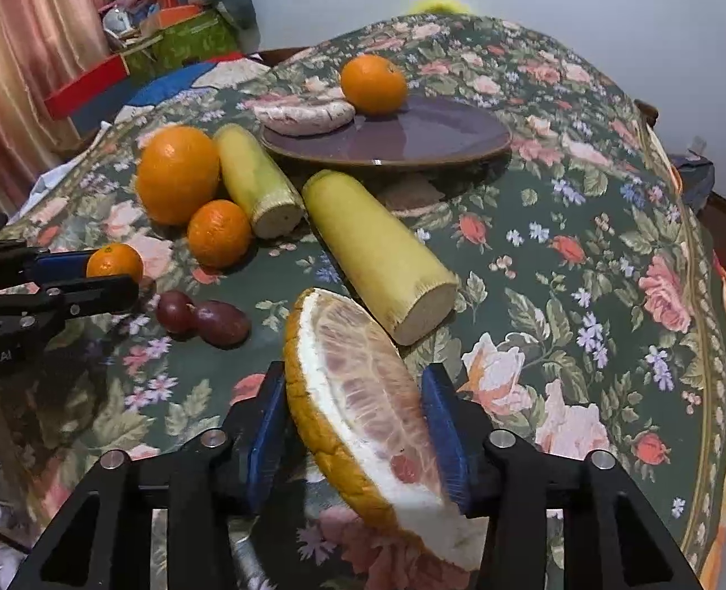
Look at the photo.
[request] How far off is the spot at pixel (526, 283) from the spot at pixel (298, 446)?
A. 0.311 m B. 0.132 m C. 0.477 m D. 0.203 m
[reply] B
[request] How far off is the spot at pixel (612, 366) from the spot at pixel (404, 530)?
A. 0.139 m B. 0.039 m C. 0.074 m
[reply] A
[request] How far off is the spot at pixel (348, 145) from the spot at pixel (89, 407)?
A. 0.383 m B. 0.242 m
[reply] B
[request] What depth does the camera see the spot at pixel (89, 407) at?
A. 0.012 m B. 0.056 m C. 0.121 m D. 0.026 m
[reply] C
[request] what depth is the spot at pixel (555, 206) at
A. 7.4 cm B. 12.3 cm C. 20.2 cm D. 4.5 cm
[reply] C
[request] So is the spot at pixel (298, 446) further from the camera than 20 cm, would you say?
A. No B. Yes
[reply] A
